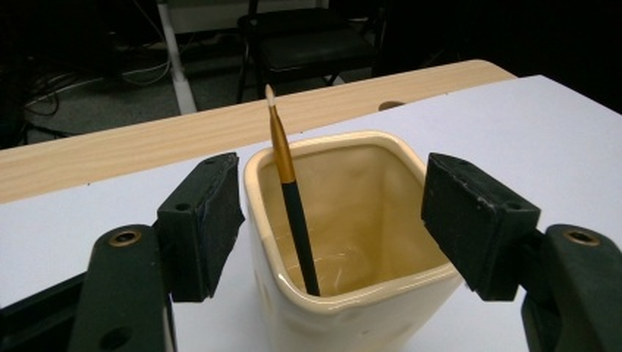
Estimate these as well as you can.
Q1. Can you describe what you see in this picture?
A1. Two black gripper fingers are on either side of a cream, square-rimmed cup holding a thin brush with a black and gold handle, on a white surface with a light wood edge and a dark chair behind.

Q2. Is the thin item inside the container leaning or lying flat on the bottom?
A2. It is leaning upright against a corner of the container, with its tip sticking out above the rim.

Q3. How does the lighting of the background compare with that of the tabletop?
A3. The background is dark and dim, while the tabletop is much brighter.

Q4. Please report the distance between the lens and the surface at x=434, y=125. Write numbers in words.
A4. Thirty-six centimetres

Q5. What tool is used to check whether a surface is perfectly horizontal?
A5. A spirit level

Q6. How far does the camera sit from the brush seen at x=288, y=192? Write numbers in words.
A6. Fifteen centimetres

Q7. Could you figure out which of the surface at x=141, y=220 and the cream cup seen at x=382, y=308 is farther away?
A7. The surface at x=141, y=220

